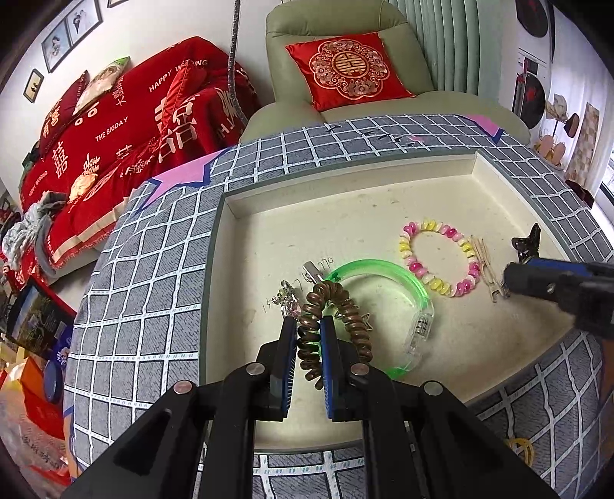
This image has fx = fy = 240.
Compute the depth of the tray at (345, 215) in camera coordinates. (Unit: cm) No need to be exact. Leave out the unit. 21
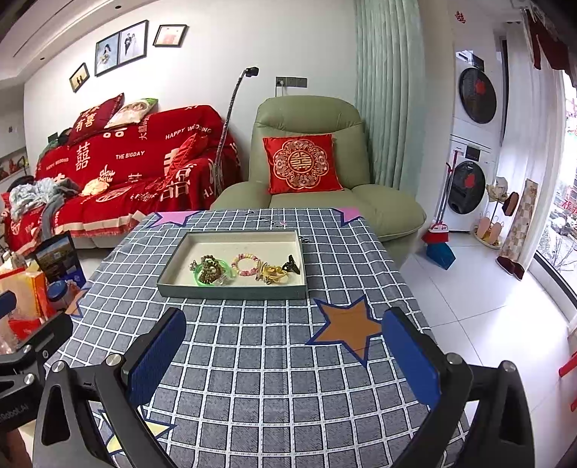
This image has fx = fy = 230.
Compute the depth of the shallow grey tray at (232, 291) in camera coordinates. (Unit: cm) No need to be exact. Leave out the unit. 40
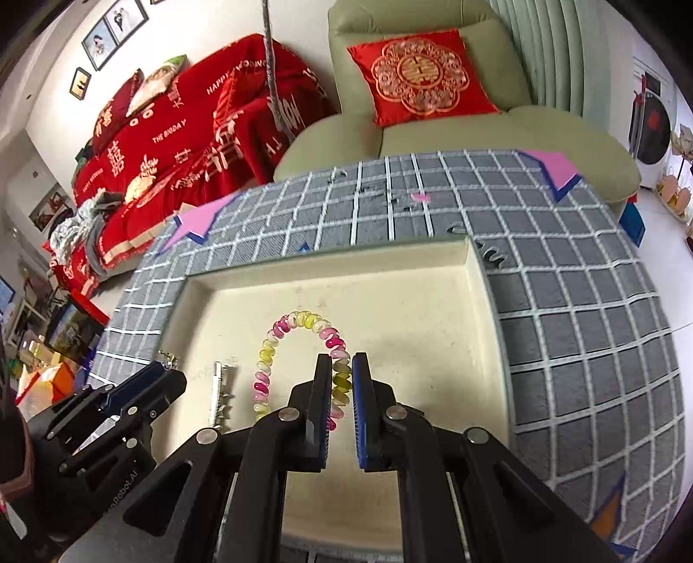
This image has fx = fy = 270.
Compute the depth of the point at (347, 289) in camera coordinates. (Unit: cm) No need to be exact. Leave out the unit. 23
